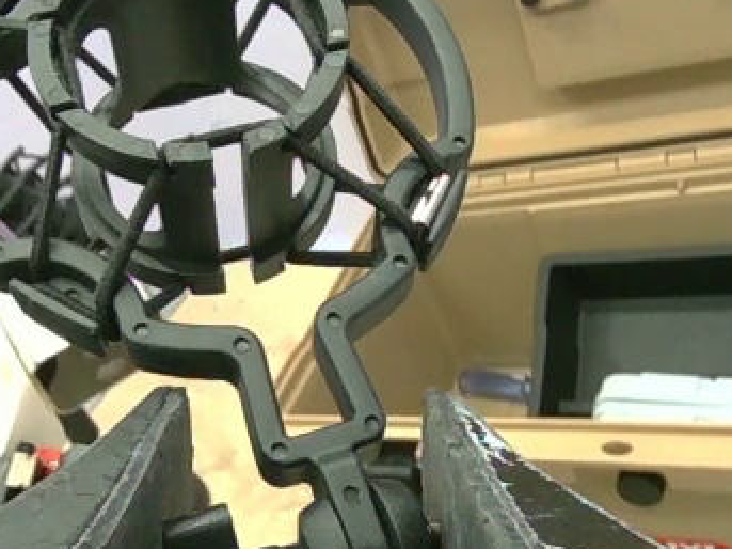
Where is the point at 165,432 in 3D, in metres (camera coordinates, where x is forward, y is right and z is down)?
(0.122, -0.027, 0.021)

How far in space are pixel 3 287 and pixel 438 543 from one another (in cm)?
8.6

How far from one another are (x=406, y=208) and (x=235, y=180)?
0.030 meters

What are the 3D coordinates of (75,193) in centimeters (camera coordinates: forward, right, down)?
(14.5, -4.6, -1.3)

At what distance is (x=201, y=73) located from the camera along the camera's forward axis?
177 millimetres

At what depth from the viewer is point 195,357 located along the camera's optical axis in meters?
0.141

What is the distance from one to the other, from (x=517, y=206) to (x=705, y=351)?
155 millimetres

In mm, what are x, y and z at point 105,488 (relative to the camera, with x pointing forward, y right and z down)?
(99, -28, 23)

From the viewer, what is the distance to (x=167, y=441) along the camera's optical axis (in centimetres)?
12.2

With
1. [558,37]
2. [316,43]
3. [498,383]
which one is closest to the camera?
[316,43]

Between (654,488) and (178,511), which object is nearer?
(178,511)

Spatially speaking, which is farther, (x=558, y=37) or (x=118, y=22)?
(x=558, y=37)

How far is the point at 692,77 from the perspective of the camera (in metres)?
0.600

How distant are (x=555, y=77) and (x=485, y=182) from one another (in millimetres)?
86

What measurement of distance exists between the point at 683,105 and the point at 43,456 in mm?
487

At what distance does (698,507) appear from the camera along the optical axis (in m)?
0.465

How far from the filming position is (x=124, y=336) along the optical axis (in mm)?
143

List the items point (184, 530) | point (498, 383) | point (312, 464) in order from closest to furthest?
point (184, 530) < point (312, 464) < point (498, 383)

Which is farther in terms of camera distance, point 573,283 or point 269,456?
point 573,283

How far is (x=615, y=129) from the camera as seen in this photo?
0.629m

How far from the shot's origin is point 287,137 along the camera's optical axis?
140 mm

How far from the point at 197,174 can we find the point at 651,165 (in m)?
0.515

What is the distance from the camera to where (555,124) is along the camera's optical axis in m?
0.655
